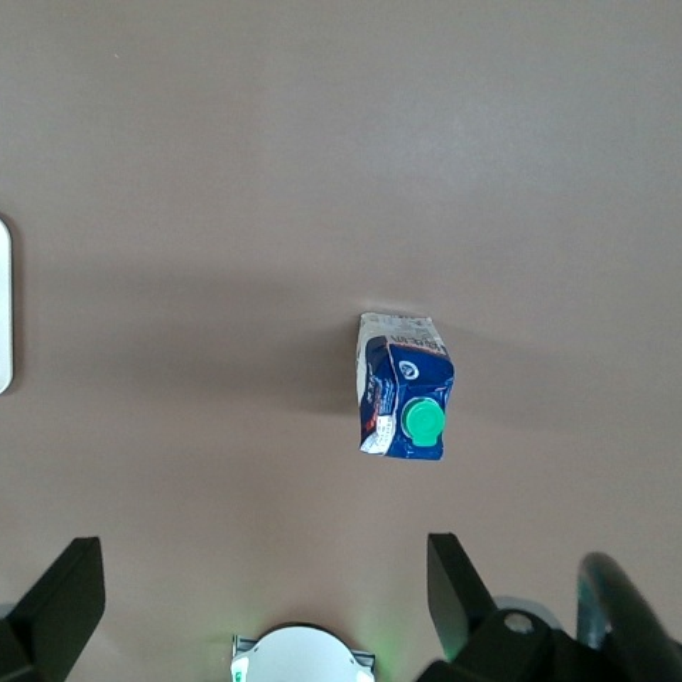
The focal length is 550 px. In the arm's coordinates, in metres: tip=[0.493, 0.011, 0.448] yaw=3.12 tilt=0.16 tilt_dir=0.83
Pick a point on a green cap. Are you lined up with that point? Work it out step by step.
Green cap: pixel (422, 415)
Spot straight below the gripper: (331, 299)
Gap right in the picture ≈ 0.077 m
Gap up in the picture ≈ -0.056 m
Picture right, in the arm's axes = (cos(yaw), sin(yaw)) = (cos(3.12), sin(3.12)) = (-1.000, 0.022)
Picture up, in the arm's axes = (-sin(yaw), cos(yaw)) = (-0.022, -1.000)
Move = gap right · picture right + gap up · picture up = 0.077 · (-1.000, 0.022) + (-0.056) · (-0.022, -1.000) = (-0.076, 0.058) m
Target = tip + move = (0.493, 0.011) + (-0.076, 0.058) = (0.417, 0.069) m
Length of the move = √((-0.076)² + 0.058²) = 0.096 m
Lined up (within 0.02 m)? 0.096 ≥ 0.02, so no
